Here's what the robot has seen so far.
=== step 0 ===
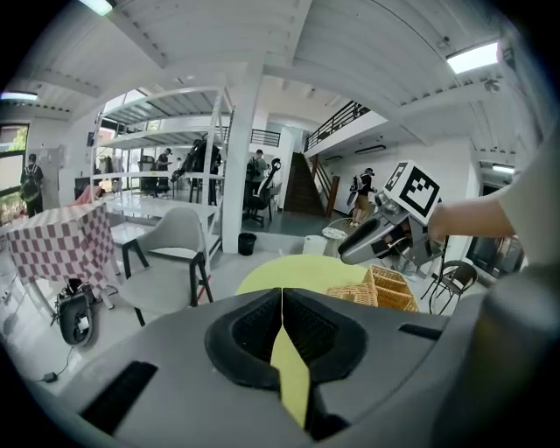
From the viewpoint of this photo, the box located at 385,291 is 27 cm away.
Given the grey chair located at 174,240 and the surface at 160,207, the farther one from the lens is the surface at 160,207.
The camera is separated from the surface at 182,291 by 54 cm.
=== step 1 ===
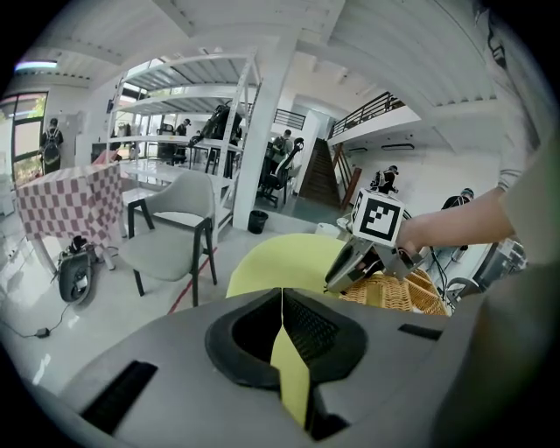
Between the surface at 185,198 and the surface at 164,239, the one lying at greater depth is the surface at 185,198.
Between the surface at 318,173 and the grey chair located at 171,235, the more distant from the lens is the surface at 318,173.
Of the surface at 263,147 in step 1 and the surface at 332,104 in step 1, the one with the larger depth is the surface at 332,104 in step 1.
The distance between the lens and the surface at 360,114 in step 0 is 263 cm.
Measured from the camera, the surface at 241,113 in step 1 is 118 cm away.
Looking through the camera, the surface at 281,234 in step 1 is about 196 cm away.
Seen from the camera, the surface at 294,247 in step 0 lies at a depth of 203 cm.
